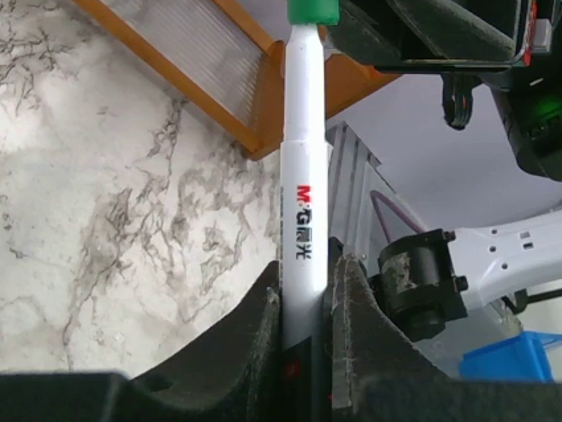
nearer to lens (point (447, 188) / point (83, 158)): point (83, 158)
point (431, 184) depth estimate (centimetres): 85
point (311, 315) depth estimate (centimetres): 11
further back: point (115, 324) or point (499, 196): point (499, 196)
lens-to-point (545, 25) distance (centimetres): 17
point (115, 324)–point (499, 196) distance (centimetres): 64
